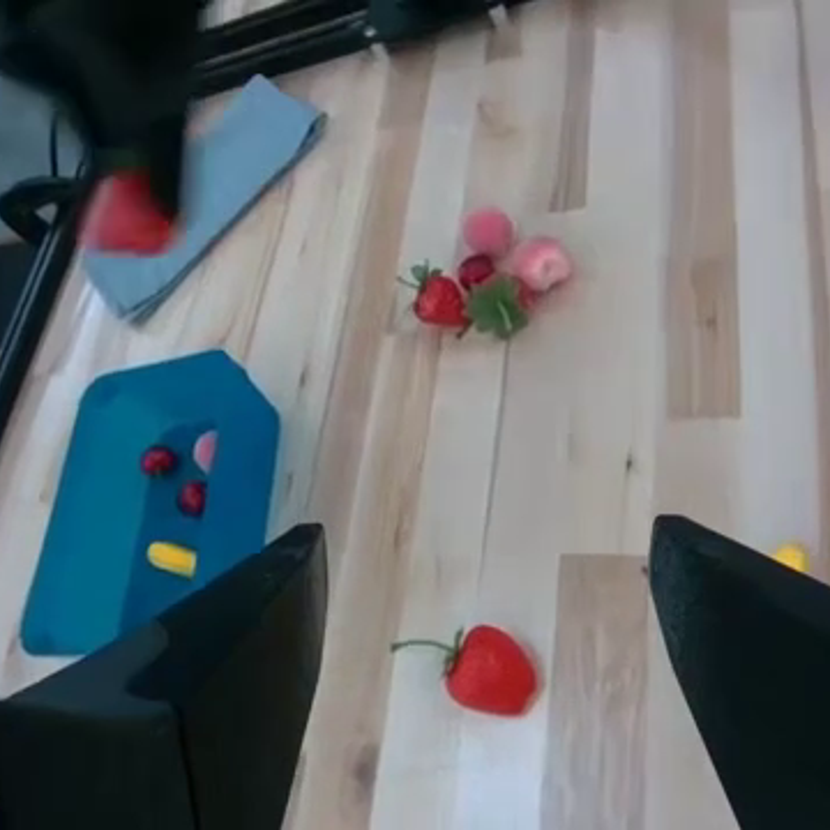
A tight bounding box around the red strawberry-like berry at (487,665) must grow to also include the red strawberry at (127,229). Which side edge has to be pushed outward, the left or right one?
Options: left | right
left
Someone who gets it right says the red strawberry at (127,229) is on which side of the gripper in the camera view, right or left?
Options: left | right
left
